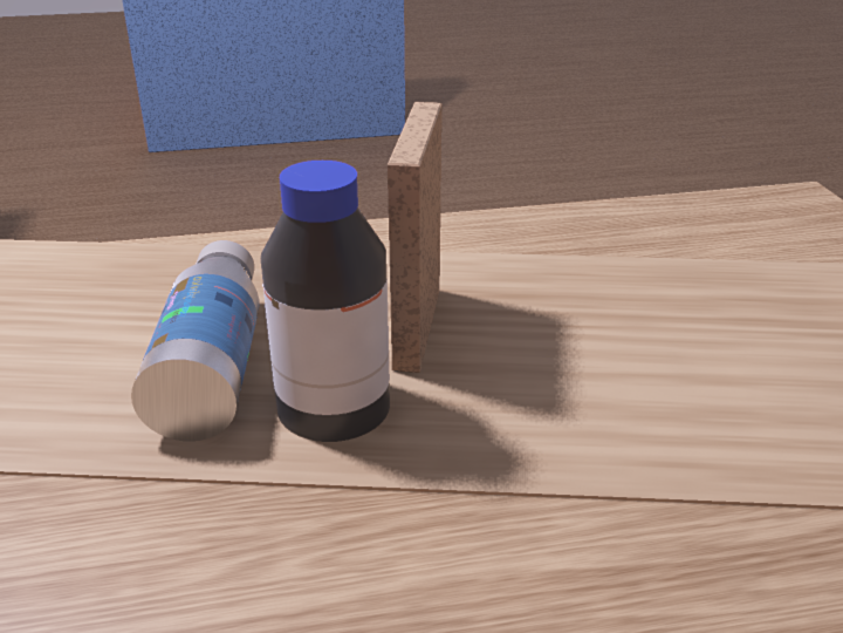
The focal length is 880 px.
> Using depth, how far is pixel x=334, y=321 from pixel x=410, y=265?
0.058 meters
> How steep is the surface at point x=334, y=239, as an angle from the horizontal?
60°
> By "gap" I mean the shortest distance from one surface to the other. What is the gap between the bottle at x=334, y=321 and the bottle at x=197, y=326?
0.013 meters
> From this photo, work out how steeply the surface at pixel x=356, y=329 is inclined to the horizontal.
90°
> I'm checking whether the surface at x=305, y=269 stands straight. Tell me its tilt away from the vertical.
30°
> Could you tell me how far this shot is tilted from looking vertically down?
58°
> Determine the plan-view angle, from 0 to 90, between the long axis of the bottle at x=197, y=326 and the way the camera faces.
2°
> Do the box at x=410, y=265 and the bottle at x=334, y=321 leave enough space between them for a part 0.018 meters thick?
nope
